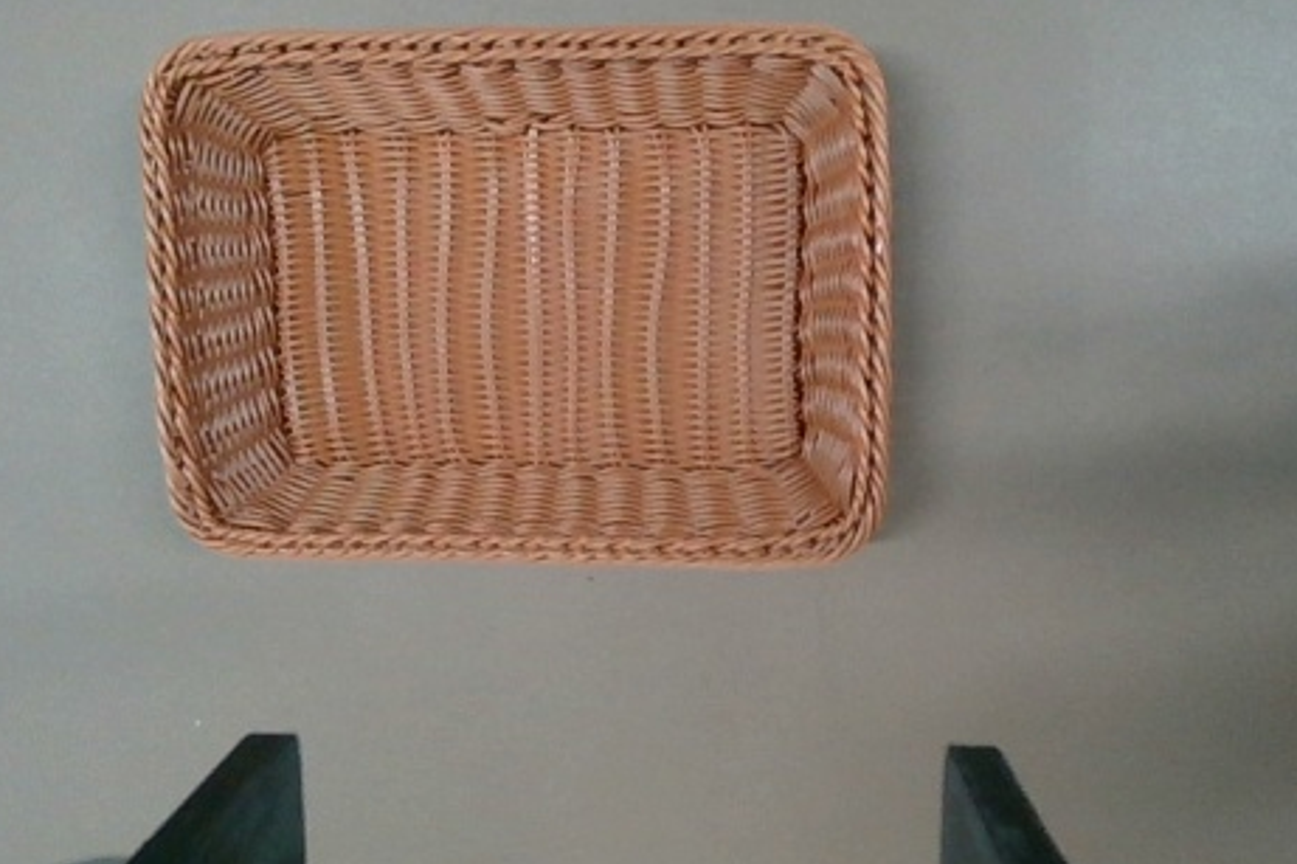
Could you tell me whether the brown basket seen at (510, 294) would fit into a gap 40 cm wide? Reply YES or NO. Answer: YES
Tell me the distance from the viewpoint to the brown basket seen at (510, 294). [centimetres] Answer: 55.9 cm
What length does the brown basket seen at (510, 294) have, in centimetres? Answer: 34.4 cm
